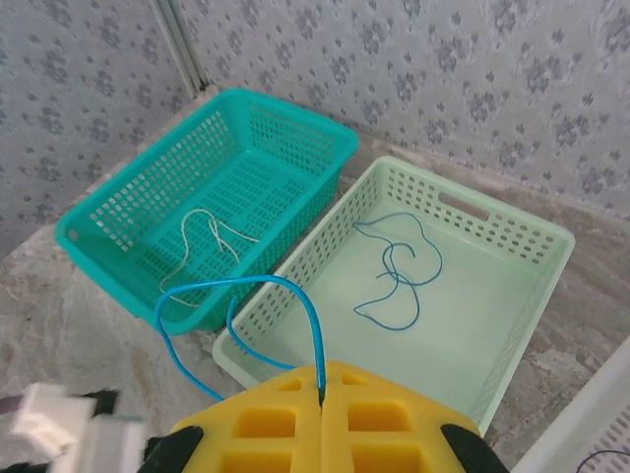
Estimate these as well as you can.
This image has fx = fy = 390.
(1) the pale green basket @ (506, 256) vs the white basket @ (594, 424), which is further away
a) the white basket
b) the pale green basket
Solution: b) the pale green basket
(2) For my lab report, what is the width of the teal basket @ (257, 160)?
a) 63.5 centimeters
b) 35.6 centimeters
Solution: b) 35.6 centimeters
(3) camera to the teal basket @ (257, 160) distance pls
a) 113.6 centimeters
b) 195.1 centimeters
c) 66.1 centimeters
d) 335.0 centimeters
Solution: c) 66.1 centimeters
